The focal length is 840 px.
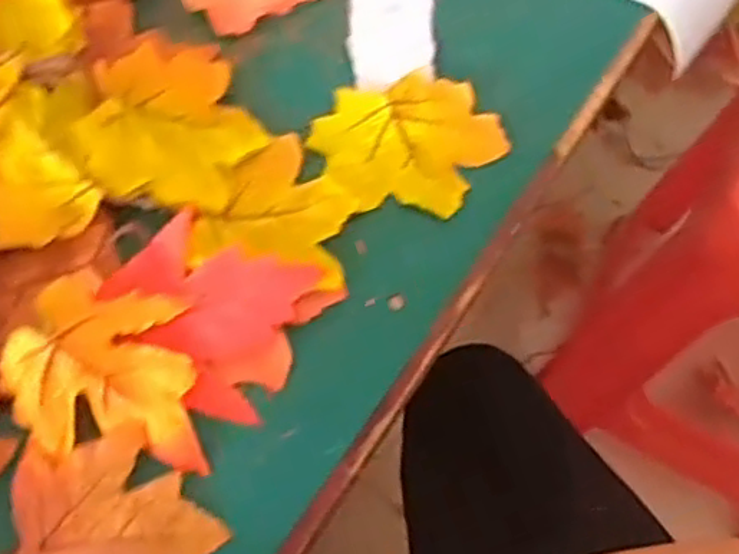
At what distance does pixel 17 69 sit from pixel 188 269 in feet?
0.40

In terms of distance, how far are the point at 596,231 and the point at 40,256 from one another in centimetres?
107.3

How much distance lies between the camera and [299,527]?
13.29 inches

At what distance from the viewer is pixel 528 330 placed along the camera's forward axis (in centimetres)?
115.3

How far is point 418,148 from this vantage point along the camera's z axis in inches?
16.75

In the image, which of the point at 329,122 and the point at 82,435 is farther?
the point at 329,122

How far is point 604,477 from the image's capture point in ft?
2.06

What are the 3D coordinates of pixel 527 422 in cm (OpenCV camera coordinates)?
(12.5, 11.5, 66.4)

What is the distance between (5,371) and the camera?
0.33 m

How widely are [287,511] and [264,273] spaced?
10.3cm

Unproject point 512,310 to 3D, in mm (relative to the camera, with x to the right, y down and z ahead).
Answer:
(194, 46, 1133)

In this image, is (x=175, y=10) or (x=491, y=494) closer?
(x=175, y=10)

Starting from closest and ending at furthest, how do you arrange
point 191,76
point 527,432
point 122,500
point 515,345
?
point 122,500
point 191,76
point 527,432
point 515,345

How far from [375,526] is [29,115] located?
2.148 ft

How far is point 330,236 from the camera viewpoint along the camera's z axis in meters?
0.39

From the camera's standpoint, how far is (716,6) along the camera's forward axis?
577mm

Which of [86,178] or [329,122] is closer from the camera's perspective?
[86,178]

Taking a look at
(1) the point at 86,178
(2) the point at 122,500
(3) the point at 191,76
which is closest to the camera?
(2) the point at 122,500

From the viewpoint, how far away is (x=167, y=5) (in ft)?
1.48

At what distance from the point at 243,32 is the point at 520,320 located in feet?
2.51

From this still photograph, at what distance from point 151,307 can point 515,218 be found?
0.588 feet

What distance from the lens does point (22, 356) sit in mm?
330

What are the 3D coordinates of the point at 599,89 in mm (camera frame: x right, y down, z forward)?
(126, -102, 458)
